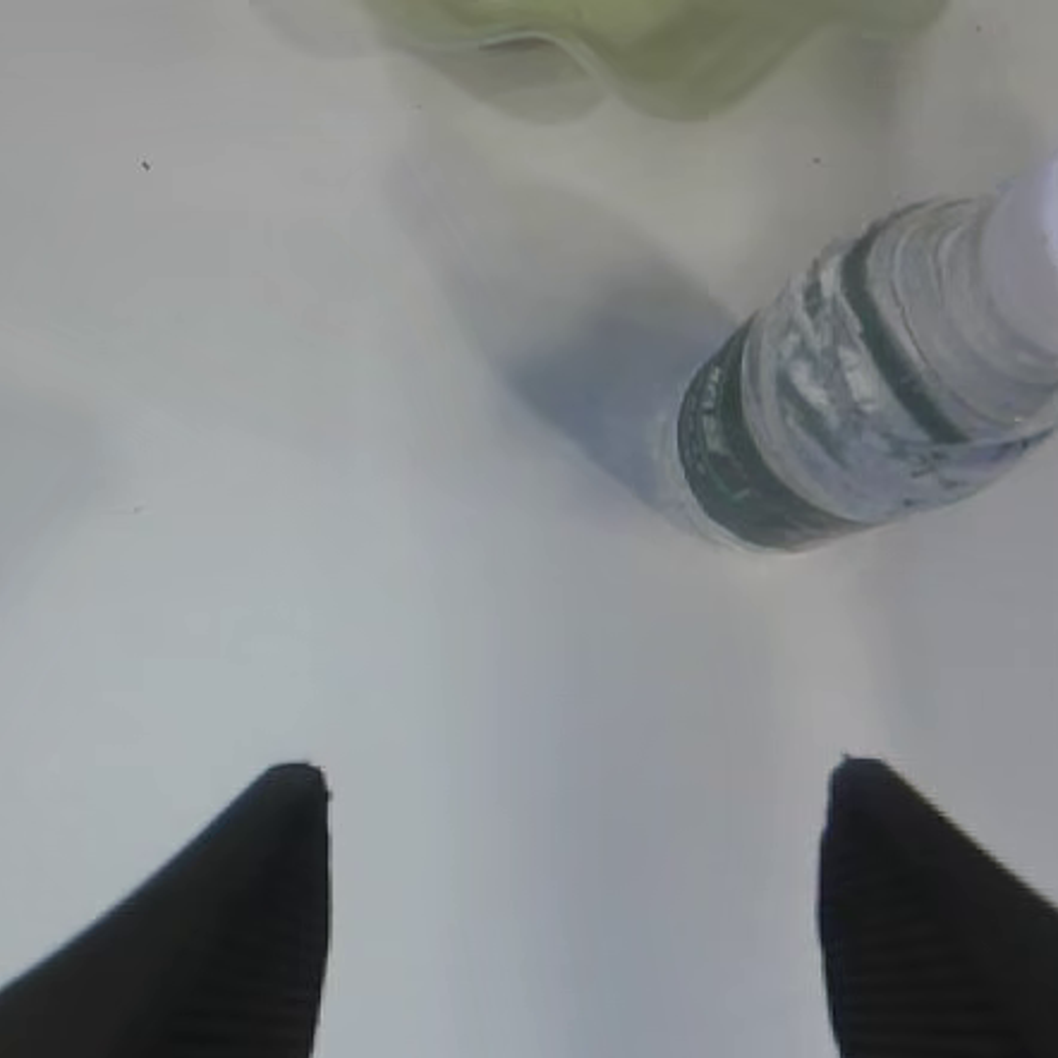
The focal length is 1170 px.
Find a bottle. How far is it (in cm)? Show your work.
Position in the image: (941, 341)
Endpoints: (859, 240), (1034, 446)
Span in pixels = √((1034 − 859)² + (446 − 240)²) = 270 px
Real span ≈ 4.9 cm
Distance from the camera = focal length × real span ÷ span in pixels = 1170 × 4.9 ÷ 270 = 21.2 cm
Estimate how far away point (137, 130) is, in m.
0.316
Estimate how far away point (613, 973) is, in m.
0.311
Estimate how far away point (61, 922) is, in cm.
28.9
